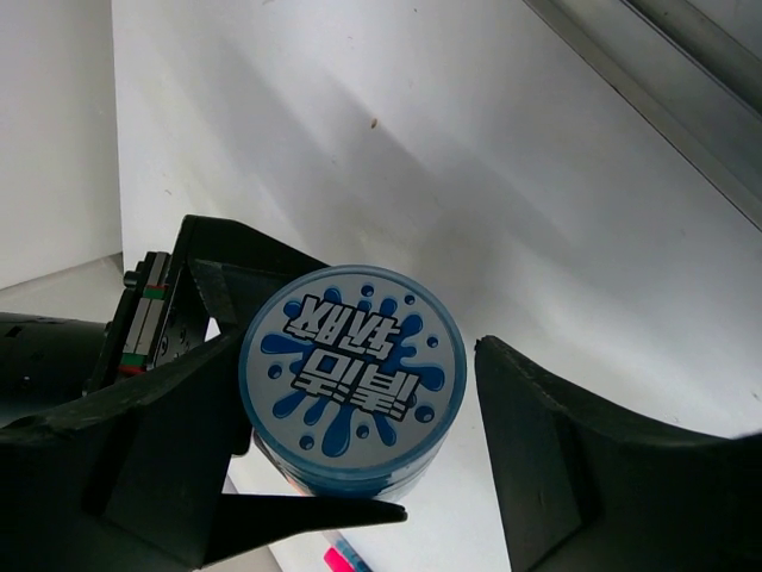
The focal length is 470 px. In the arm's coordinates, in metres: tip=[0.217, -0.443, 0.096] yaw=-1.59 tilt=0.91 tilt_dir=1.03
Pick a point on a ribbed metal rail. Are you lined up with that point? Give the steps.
Ribbed metal rail: pixel (666, 72)
Spot straight below the gripper: (505, 274)
Error right in the image: about 0.042 m
Error up in the image: about 0.079 m
Image right, in the arm's axes = (cos(yaw), sin(yaw)) = (cos(-1.59), sin(-1.59)) = (-0.019, -1.000)
Image up, in the arm's axes = (-sin(yaw), cos(yaw)) = (1.000, -0.019)
Move = error right * image right + error up * image up = 0.042 * (-0.019, -1.000) + 0.079 * (1.000, -0.019) = (0.078, -0.044) m
New position = tip + move = (0.217, -0.443) + (0.078, -0.044) = (0.295, -0.487) m
Distance to move = sqrt(0.078^2 + (-0.044)^2) = 0.090 m
Lined up (within 0.02 m)? 0.090 >= 0.02, so no
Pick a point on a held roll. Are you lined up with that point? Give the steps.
Held roll: pixel (354, 372)
Spot straight below the gripper: (505, 274)
Error right in the image: about 0.021 m, after correcting for the viewing angle (in raw pixels, the point is left of the landing spot)
Error up in the image: about 0.010 m, after correcting for the viewing angle (in raw pixels, the point is below the landing spot)
Image right, in the arm's axes = (cos(yaw), sin(yaw)) = (cos(-1.59), sin(-1.59)) = (-0.019, -1.000)
Image up, in the arm's axes = (-sin(yaw), cos(yaw)) = (1.000, -0.019)
Move = error right * image right + error up * image up = 0.021 * (-0.019, -1.000) + 0.010 * (1.000, -0.019) = (0.010, -0.021) m
New position = tip + move = (0.217, -0.443) + (0.010, -0.021) = (0.227, -0.464) m
Distance to move = sqrt(0.010^2 + (-0.021)^2) = 0.023 m
Lined up (within 0.02 m)? 0.023 >= 0.02, so no
